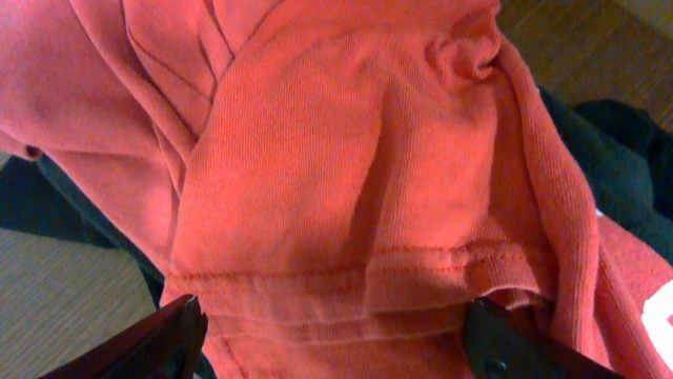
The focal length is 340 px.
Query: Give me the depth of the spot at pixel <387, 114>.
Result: 11.0 centimetres
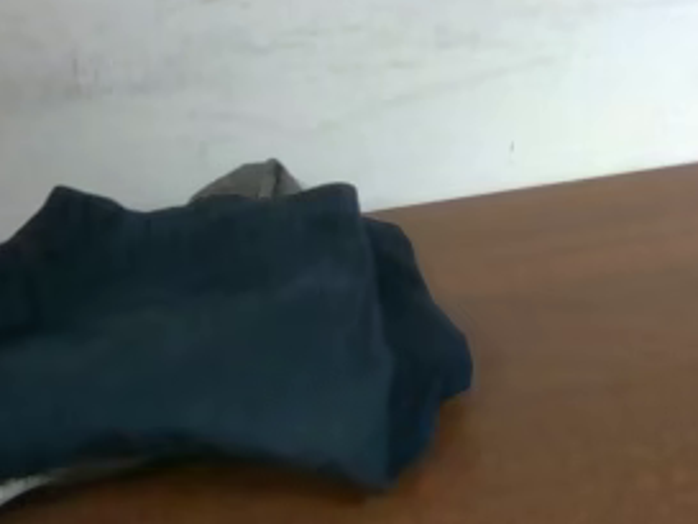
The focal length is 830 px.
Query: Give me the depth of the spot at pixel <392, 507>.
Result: 34.7 centimetres
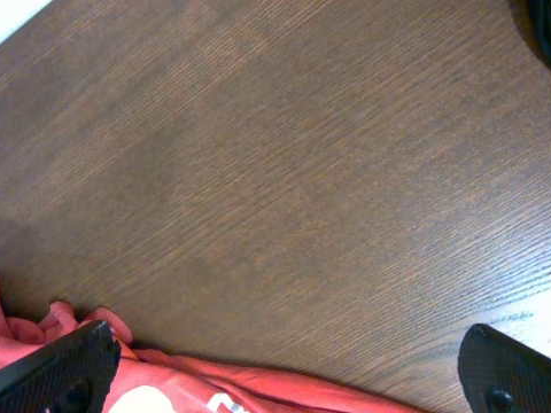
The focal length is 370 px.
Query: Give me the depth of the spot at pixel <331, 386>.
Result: 28.6 centimetres
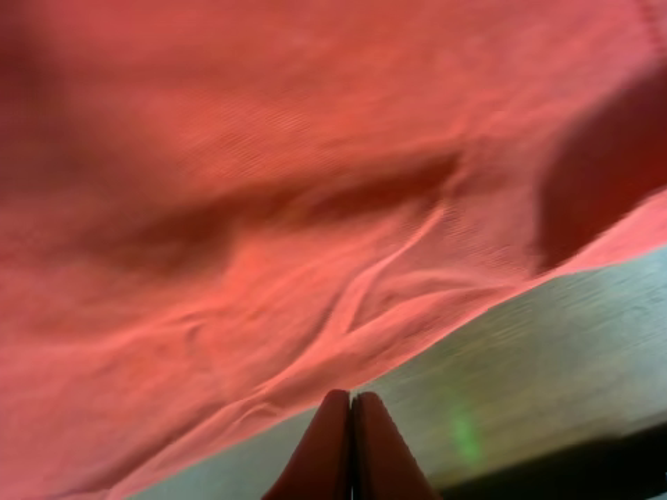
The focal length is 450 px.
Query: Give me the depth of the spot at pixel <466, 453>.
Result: 23.4 centimetres
